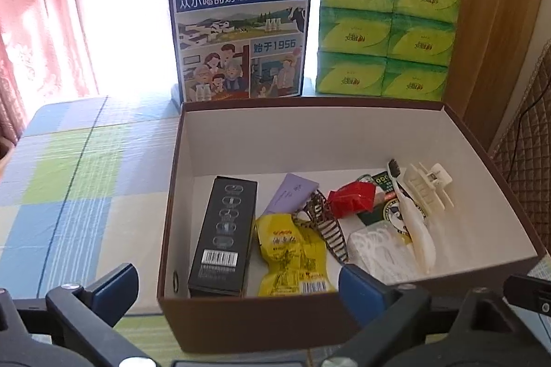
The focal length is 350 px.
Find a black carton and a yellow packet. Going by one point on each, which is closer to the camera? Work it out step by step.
Black carton: at (219, 270), depth ≈ 27.2 cm
Yellow packet: at (293, 251), depth ≈ 34.8 cm
Depths: 27.2 < 34.8
Closer: black carton
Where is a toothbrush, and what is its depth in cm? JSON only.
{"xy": [424, 249], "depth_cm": 34.8}
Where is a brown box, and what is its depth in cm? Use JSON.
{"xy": [327, 140], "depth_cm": 42.9}
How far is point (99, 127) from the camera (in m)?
0.558
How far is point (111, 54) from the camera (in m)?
1.361
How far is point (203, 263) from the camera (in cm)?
27.6
